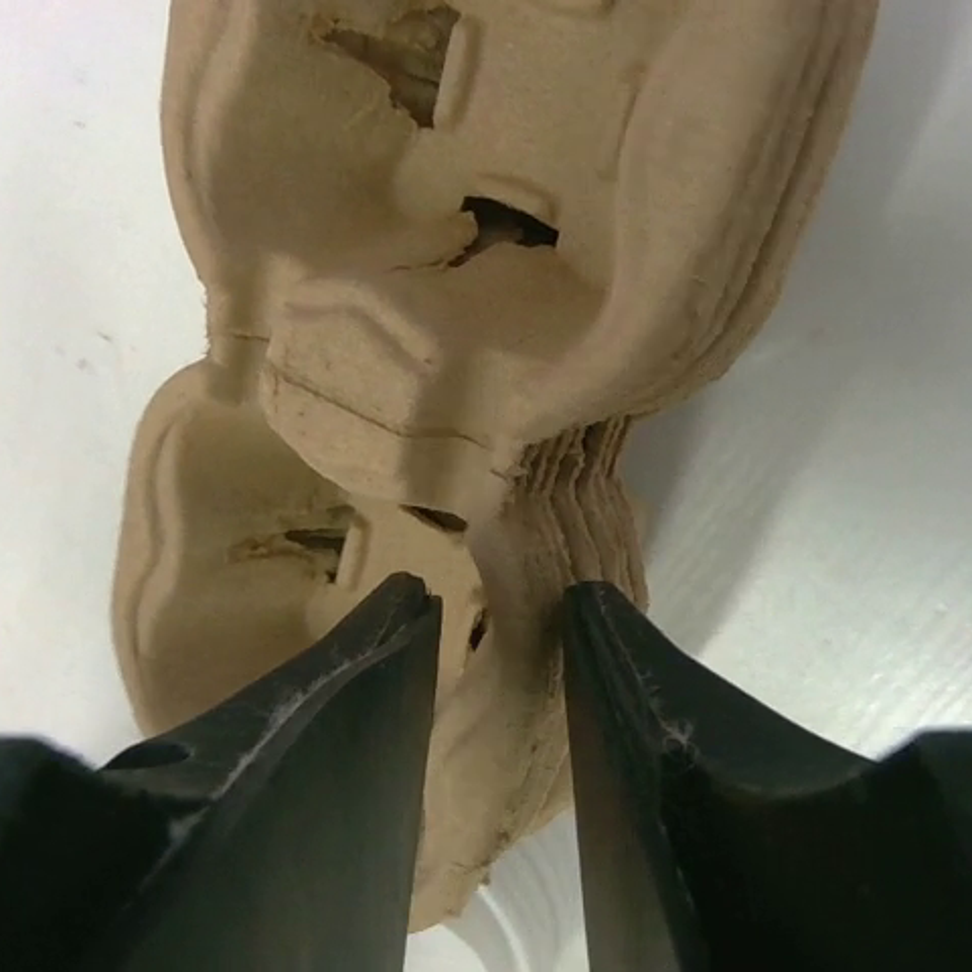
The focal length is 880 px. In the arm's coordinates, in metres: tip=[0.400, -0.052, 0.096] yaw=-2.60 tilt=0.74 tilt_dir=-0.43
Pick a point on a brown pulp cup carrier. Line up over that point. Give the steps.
Brown pulp cup carrier: pixel (493, 183)
Going straight down, the gripper lands at: (503, 586)
Offset right in the image ≈ -0.013 m
Offset up in the image ≈ 0.067 m
Image right, in the arm's axes = (cos(yaw), sin(yaw)) = (cos(-2.60), sin(-2.60)) = (-0.857, -0.516)
Image up, in the arm's axes = (-sin(yaw), cos(yaw)) = (0.516, -0.857)
Move = offset right × image right + offset up × image up = -0.013 × (-0.857, -0.516) + 0.067 × (0.516, -0.857) = (0.046, -0.051) m
New position = tip + move = (0.400, -0.052) + (0.046, -0.051) = (0.446, -0.103) m
Length of the move = √(0.046² + (-0.051)²) = 0.069 m
Lined up to begin with (within 0.02 m)? 0.069 ≥ 0.02, so no
